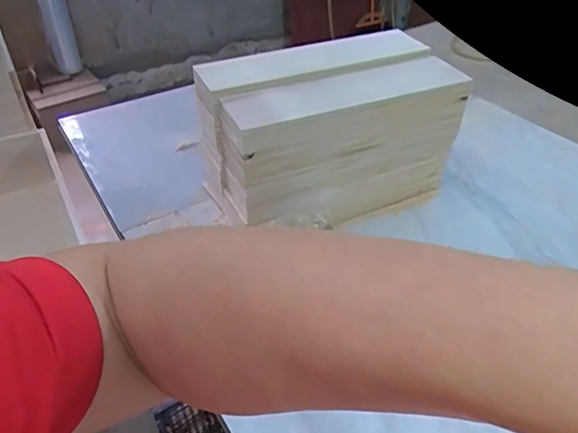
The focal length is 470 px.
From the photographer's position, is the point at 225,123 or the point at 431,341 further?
the point at 225,123

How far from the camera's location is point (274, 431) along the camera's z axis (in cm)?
47.5

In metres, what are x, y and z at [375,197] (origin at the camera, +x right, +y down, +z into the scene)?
(0.133, -0.029, 0.721)

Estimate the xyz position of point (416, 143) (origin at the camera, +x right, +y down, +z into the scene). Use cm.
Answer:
(18.6, -10.6, 68.2)

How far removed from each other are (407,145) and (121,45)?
86.54 inches

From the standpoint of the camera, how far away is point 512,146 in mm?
890

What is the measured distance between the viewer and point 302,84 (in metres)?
0.60

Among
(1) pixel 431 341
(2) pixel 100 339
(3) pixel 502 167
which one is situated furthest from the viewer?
(3) pixel 502 167

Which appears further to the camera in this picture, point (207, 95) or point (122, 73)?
point (122, 73)

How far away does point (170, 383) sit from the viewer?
186 millimetres

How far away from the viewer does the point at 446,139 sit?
0.70 meters

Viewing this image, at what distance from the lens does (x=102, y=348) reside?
18.0 cm

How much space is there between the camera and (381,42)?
694mm

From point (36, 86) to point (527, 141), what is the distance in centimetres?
211.2

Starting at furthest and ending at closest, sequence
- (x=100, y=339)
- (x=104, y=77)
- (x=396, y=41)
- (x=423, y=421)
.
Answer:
(x=104, y=77) > (x=396, y=41) > (x=423, y=421) > (x=100, y=339)

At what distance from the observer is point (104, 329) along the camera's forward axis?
0.599 ft

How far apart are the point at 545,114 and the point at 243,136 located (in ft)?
2.53

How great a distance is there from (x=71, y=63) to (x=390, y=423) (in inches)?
106.99

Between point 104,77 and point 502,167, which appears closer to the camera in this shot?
point 502,167

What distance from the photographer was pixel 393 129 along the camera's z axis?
646 mm

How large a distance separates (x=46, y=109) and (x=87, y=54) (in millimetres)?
366

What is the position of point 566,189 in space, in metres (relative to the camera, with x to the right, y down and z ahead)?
(0.460, -0.044, 0.777)

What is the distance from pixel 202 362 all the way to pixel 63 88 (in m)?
2.23
